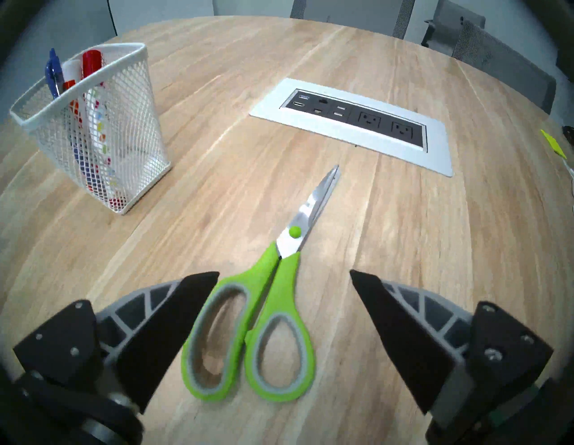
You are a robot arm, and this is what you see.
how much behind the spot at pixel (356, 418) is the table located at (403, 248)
About 2.5 inches.
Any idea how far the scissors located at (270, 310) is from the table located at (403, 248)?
About 4.5 inches.
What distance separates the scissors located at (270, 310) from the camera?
About 5.0 inches.
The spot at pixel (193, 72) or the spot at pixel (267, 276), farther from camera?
The spot at pixel (193, 72).
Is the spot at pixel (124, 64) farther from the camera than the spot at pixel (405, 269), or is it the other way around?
The spot at pixel (405, 269).
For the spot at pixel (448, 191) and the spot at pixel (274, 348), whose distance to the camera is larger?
The spot at pixel (448, 191).
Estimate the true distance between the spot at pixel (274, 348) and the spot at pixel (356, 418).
About 2.5 inches.
